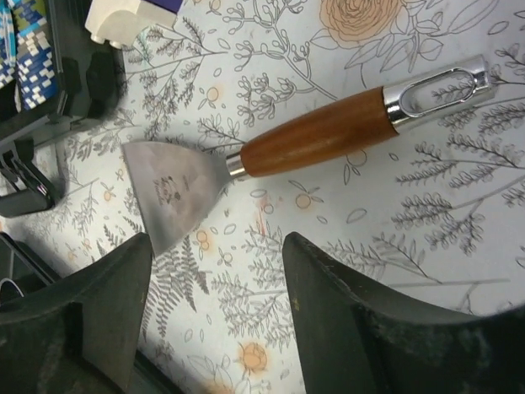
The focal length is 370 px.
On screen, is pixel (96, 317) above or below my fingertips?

Below

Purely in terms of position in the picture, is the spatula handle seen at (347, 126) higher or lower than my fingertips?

Higher

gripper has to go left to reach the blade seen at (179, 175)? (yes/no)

Yes

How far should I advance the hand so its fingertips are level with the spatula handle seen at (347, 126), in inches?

Around 1.7 inches

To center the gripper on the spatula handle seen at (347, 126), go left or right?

Right

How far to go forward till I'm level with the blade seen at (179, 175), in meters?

Around 0.084 meters

